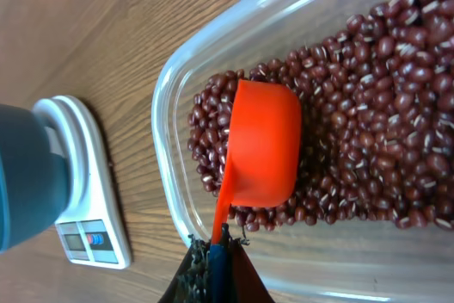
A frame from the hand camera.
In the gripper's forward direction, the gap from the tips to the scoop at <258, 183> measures 0.031 meters.
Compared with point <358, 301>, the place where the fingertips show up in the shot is higher.
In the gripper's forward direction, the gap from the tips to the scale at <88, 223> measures 0.199 meters.
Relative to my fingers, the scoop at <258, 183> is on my right.
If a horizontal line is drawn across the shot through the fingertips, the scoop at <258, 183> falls above it.
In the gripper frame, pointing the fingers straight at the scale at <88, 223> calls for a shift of 0.168 meters left and 0.146 meters down.
